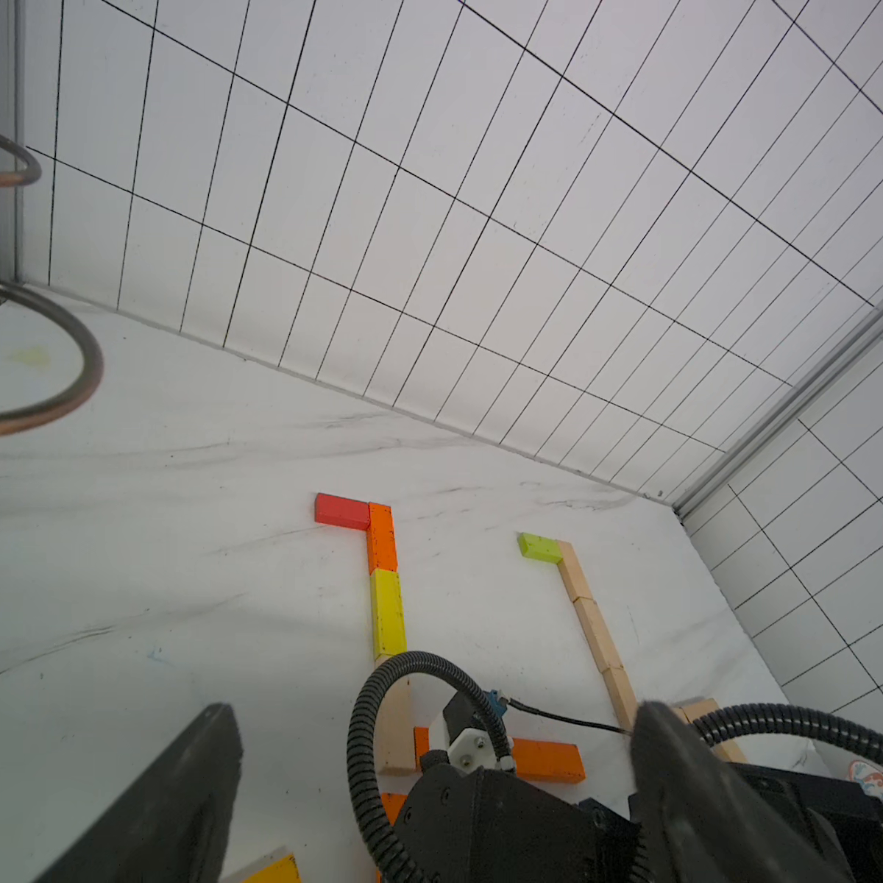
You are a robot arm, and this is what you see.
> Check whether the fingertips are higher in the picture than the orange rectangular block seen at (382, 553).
No.
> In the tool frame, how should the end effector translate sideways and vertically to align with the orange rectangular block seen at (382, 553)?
Go 44 mm left and 252 mm down.
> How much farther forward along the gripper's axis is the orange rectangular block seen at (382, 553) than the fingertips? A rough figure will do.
About 364 mm.
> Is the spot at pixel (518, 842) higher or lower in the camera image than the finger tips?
The spot at pixel (518, 842) is lower in the camera image.
